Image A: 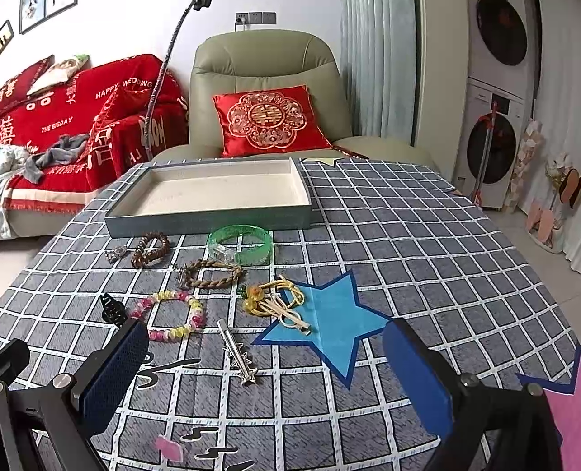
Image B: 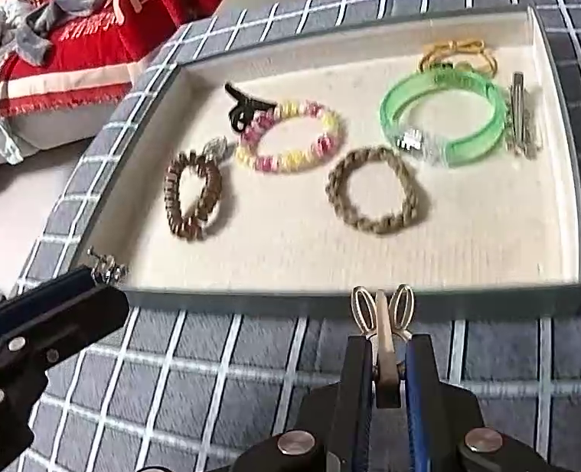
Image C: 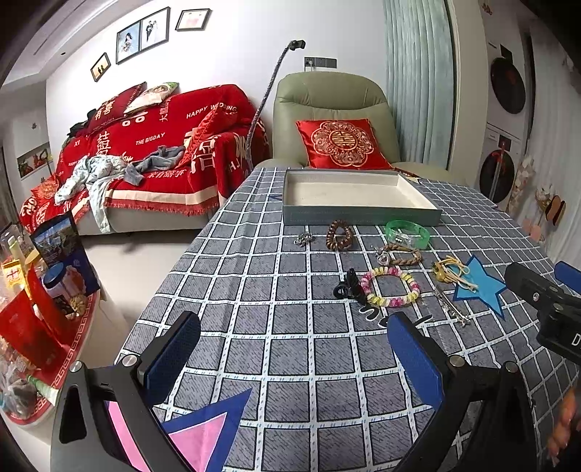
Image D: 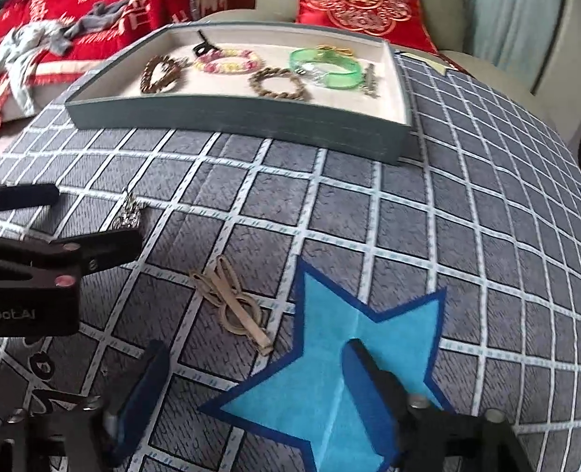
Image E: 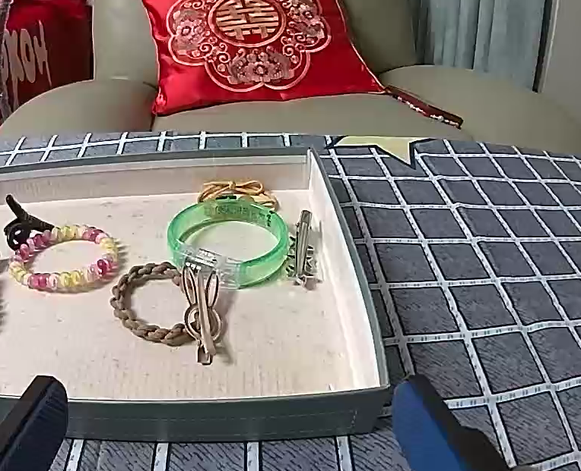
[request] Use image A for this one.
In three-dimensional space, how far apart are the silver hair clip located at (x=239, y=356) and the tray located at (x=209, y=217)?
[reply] 7.7 inches
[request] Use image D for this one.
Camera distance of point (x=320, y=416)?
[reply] 4.2 inches
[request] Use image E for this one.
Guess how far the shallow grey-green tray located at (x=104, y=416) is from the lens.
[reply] 6.5 inches
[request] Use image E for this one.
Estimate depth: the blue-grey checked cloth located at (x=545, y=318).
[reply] 10.0 inches
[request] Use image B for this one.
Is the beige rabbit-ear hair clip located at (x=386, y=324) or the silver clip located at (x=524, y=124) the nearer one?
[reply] The beige rabbit-ear hair clip
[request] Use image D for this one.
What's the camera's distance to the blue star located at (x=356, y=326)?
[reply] 5.1 inches
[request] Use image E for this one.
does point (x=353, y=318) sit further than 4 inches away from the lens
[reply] Yes
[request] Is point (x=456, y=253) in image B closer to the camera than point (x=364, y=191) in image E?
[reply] Yes
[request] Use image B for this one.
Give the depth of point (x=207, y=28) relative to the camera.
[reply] 19.1 inches
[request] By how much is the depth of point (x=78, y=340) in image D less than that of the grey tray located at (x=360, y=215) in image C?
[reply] 9.1 inches
